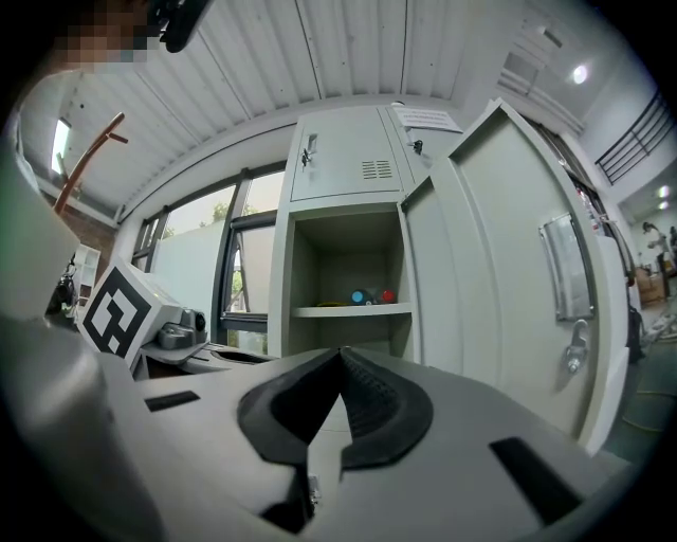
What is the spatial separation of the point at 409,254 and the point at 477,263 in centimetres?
13.0

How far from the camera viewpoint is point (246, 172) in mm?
1392

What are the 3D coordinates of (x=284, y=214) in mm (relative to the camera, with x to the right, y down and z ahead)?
(-129, -125, 343)

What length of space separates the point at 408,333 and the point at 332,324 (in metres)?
0.38

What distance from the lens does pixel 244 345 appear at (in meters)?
1.14

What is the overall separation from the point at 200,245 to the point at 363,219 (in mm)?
1762

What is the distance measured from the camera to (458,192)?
17.4cm

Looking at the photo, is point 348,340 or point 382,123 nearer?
point 382,123

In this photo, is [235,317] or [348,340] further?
[235,317]

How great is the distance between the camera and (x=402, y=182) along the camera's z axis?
12.73 inches

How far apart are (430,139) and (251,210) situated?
152.3 cm

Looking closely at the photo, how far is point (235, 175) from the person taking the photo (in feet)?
4.77

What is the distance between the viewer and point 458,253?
0.590 feet

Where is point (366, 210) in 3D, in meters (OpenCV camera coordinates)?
(0.057, -0.129, 0.335)

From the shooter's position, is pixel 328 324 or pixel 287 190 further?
pixel 328 324

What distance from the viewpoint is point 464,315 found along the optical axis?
16.4 cm

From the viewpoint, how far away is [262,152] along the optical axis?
128.6cm

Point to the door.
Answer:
[509, 265]
